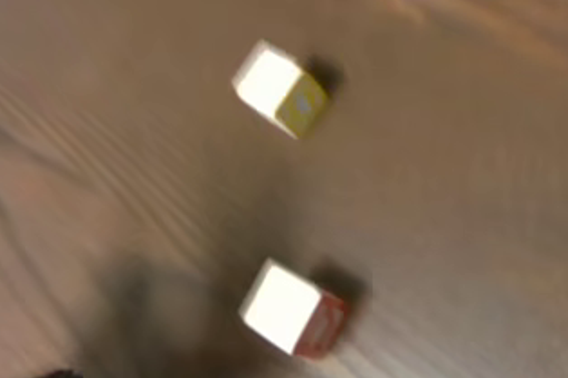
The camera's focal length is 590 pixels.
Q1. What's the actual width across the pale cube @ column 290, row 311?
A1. 30 mm

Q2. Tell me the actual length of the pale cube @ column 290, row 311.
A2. 44 mm

